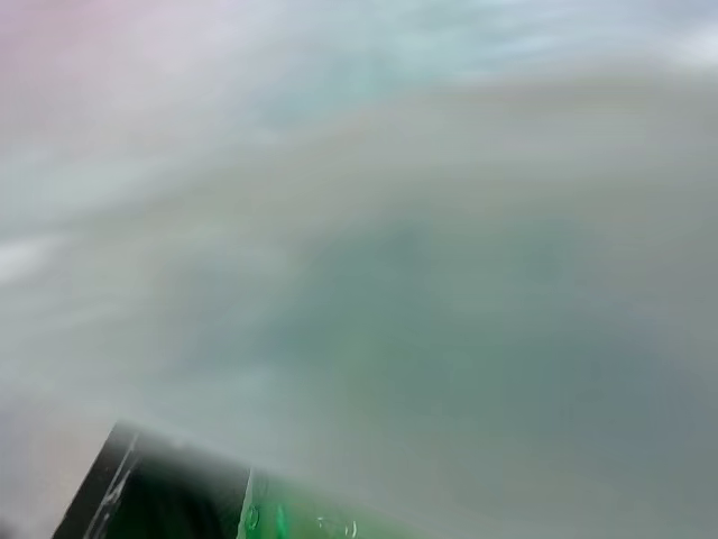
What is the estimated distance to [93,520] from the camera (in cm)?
6.7

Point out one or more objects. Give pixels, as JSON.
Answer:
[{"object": "green cup", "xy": [304, 520]}]
